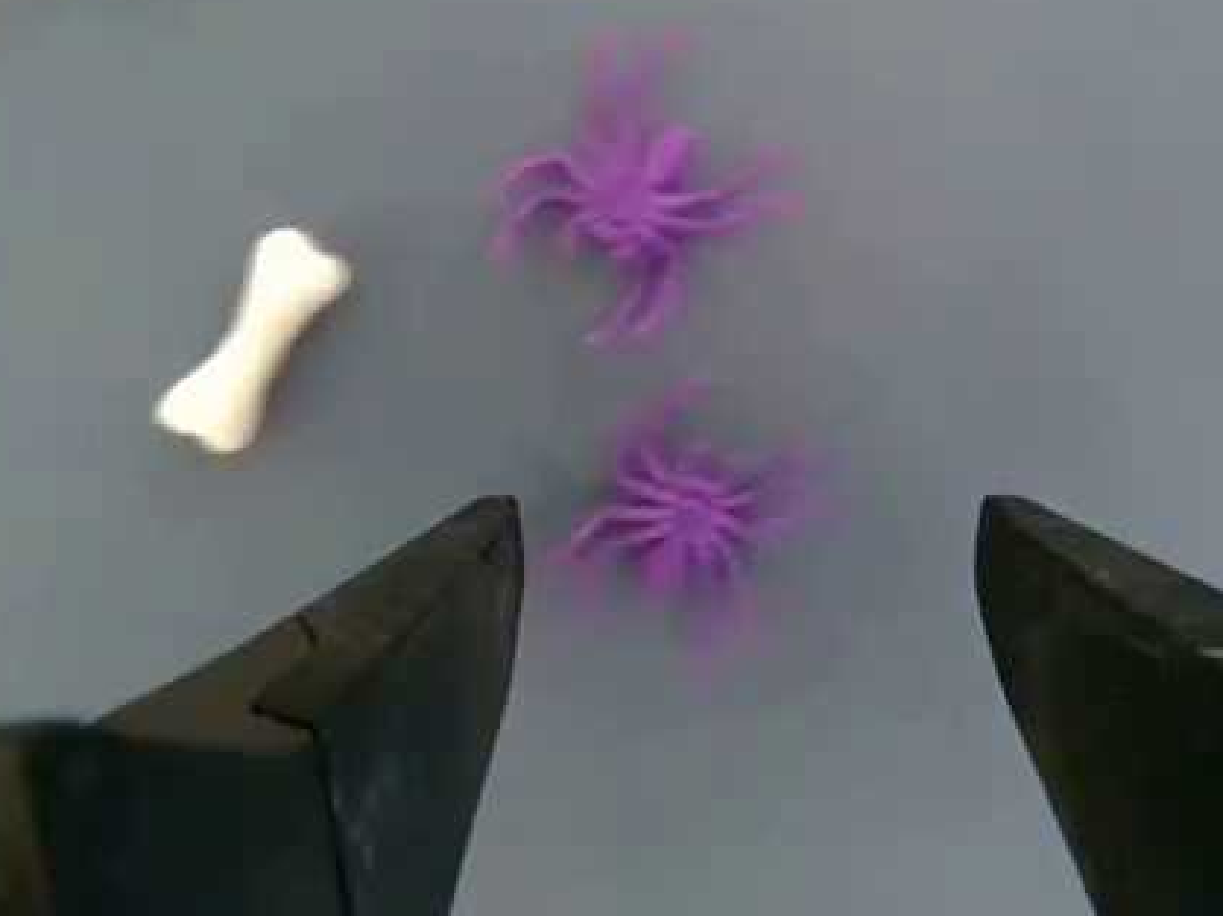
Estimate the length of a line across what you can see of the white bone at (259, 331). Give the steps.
Real span ≈ 2.6 cm
Opposite edges: (192, 439), (316, 241)
Apparent span = sqrt((316 - 192)^2 + (439 - 241)^2) = 234 px
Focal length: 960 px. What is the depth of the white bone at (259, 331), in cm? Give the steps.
Distance from the camera = focal length * real span / apparent span = 960 * 2.6 / 234 = 10.7 cm
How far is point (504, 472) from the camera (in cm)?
11.5
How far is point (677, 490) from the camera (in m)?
0.12
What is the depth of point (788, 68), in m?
0.11
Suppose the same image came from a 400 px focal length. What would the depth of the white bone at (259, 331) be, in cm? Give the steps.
Distance from the camera = focal length * real span / apparent span = 400 * 2.6 / 234 = 4.4 cm
